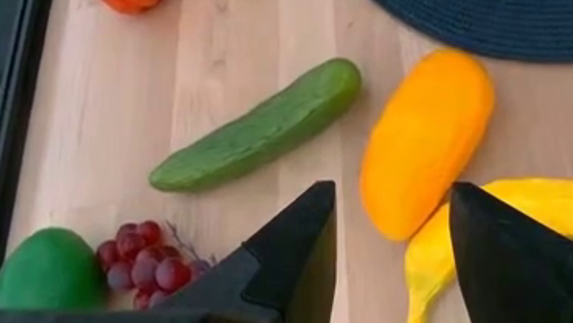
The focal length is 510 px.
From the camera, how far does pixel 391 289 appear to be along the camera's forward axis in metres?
0.303

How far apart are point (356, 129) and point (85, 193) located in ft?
0.761

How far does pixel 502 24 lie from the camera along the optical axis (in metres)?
0.308

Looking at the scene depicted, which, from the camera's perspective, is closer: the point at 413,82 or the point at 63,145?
the point at 413,82

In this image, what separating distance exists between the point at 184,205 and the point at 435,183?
19.5cm

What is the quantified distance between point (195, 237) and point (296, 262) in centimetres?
31.3

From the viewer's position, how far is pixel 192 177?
0.350 meters

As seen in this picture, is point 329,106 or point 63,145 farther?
point 63,145

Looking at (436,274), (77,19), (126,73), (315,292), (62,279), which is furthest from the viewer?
(77,19)

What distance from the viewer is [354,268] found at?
1.038 ft

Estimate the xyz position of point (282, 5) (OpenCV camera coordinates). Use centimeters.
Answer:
(-0.2, -12.2, 39.5)

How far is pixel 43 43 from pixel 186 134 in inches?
8.29

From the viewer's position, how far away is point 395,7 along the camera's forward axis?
345 millimetres

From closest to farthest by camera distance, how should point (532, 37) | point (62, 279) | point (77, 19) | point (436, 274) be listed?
point (436, 274) → point (532, 37) → point (62, 279) → point (77, 19)

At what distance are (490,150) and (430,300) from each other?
0.311 feet

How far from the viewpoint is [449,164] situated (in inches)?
10.48

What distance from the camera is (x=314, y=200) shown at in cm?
9.5

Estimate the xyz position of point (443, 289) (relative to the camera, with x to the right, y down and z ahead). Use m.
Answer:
(0.086, 0.070, 0.276)

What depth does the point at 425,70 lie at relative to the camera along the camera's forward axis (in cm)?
28.1

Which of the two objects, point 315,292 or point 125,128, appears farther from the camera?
point 125,128

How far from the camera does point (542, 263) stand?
0.218ft

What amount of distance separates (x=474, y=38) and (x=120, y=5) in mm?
295

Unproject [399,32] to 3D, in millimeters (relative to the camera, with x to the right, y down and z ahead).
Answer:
(79, -90, 343)
